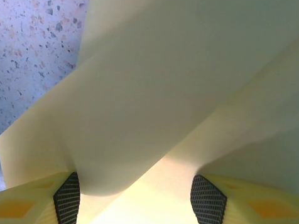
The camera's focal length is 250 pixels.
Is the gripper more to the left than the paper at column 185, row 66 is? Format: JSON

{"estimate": true}

